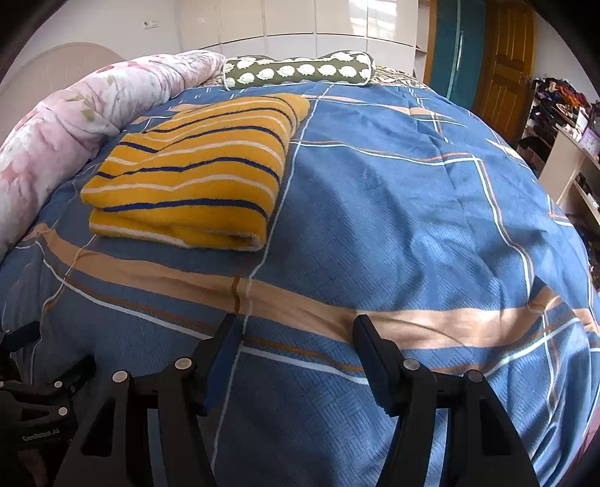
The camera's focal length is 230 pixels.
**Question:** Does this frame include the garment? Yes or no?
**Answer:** yes

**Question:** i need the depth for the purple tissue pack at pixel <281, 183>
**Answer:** not in this picture

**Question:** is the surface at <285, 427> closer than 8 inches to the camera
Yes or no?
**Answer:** yes

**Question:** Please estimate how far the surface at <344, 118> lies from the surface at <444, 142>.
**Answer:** 5.9 inches

